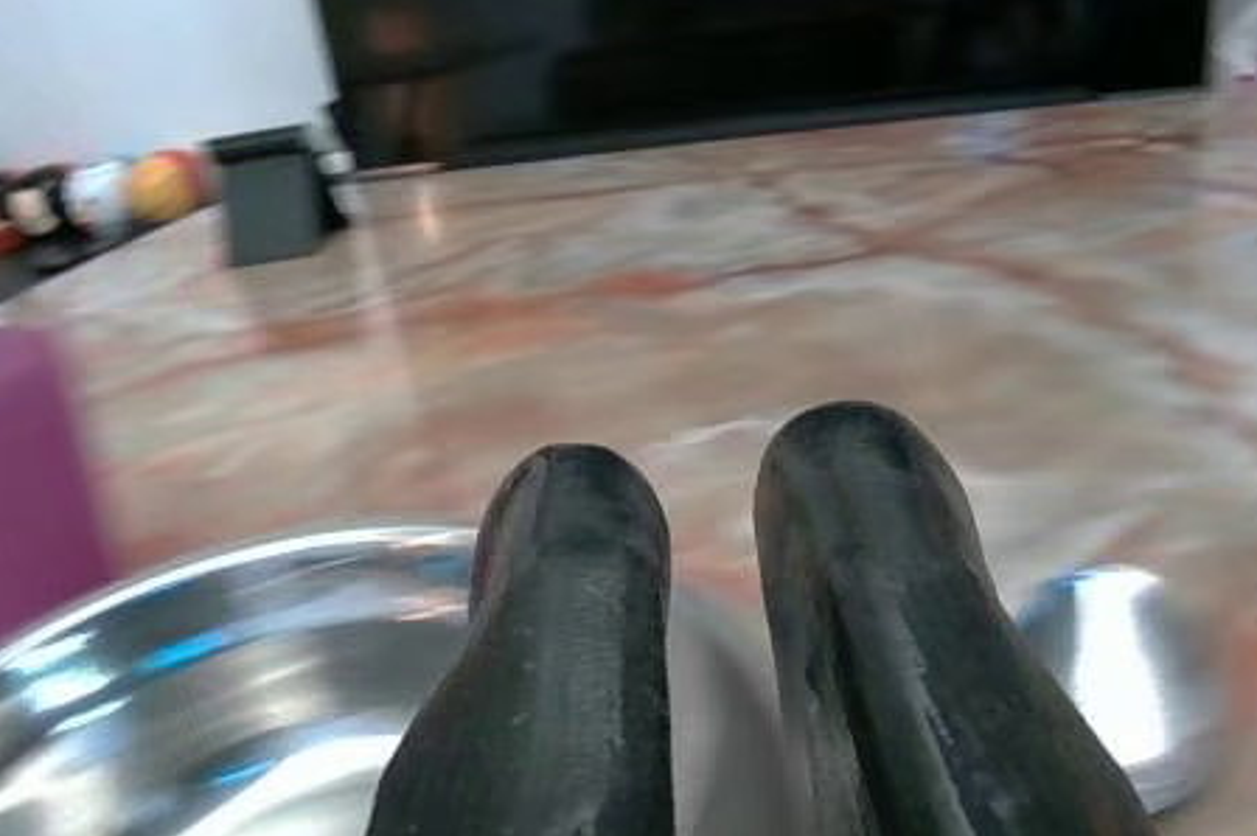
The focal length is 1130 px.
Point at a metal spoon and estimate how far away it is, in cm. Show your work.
Pixel: (1104, 604)
Edge pixels: (1071, 576), (1212, 772)
Size in pixels = √((1212 - 1071)² + (772 - 576)²) = 241 px
Real size ≈ 4.3 cm
Depth = focal length × real size / size in pixels = 1130 × 4.3 / 241 = 20.2 cm
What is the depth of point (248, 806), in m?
0.21
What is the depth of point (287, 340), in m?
0.54
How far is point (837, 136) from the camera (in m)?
0.78
